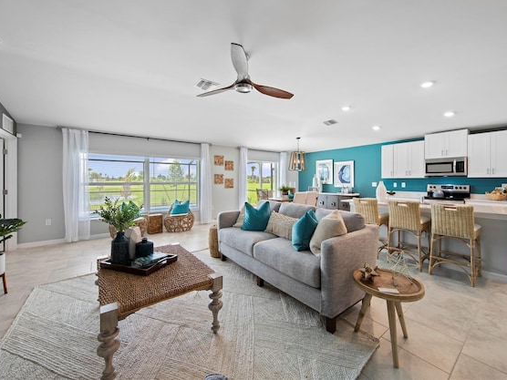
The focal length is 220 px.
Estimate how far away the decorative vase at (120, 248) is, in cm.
189.6
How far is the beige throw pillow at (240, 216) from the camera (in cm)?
342.8
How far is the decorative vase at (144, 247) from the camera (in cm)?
199.0
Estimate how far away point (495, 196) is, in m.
4.289
